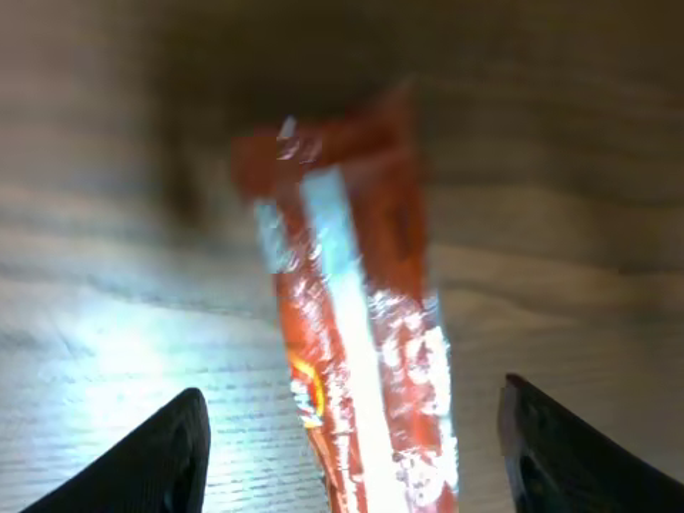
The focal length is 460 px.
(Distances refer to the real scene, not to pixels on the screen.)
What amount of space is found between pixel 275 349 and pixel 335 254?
0.132ft

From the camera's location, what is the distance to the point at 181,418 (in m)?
0.084

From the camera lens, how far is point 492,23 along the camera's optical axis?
14.0 centimetres

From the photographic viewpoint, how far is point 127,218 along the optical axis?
0.126 metres

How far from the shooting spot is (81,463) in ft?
0.459

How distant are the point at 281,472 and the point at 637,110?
0.179m

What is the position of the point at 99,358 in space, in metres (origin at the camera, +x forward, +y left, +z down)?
(0.133, 0.070, 0.030)

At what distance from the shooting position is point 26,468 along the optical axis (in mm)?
136

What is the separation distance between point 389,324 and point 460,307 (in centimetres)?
3.8

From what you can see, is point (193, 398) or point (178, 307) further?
point (178, 307)

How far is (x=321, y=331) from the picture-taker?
13.3 cm

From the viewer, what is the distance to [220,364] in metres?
0.144

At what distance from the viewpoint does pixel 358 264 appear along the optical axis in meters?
0.131

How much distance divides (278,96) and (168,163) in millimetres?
35

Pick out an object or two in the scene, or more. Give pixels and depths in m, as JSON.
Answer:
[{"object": "bar", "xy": [359, 355], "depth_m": 0.136}]

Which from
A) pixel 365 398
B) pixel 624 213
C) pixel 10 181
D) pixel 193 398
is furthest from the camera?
pixel 624 213

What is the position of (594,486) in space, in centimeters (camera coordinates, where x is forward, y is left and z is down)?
(6.2, -3.4, 3.1)

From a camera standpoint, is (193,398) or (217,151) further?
(217,151)
